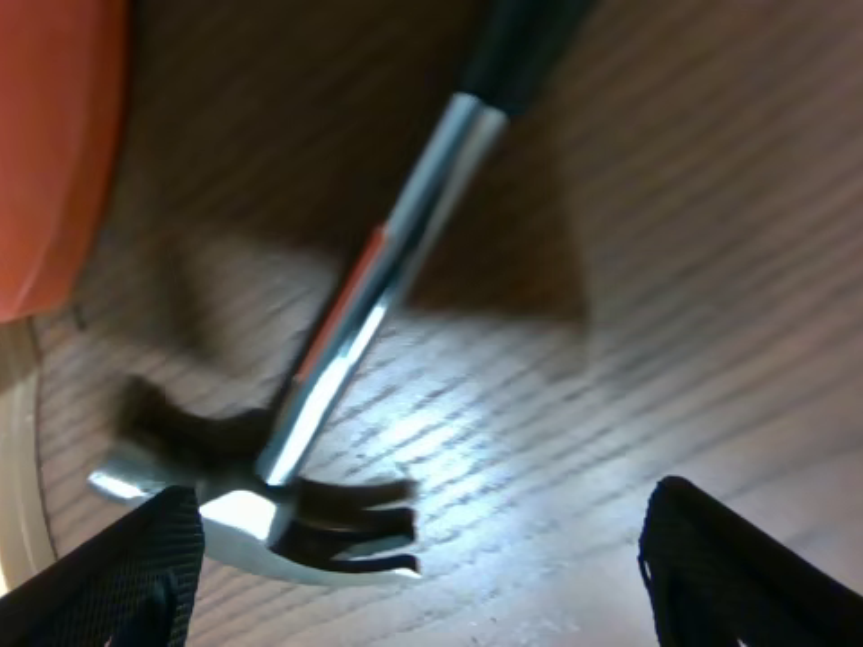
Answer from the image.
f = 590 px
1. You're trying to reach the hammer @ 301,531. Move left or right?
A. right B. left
B. left
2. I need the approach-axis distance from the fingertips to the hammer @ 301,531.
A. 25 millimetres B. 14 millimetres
A. 25 millimetres
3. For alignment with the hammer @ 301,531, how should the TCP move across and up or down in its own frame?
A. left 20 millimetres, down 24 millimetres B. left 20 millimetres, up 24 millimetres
A. left 20 millimetres, down 24 millimetres
